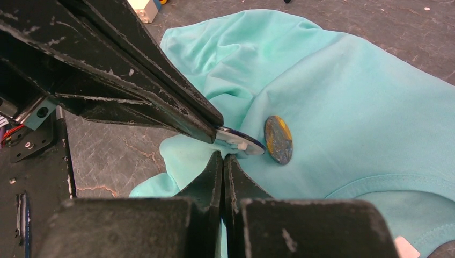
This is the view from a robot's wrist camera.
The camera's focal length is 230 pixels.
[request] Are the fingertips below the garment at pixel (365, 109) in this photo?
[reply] yes
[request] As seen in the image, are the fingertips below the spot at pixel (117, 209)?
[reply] no
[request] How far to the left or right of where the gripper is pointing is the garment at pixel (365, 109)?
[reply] 6.2 in right
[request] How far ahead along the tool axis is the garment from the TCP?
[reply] ~3.9 in
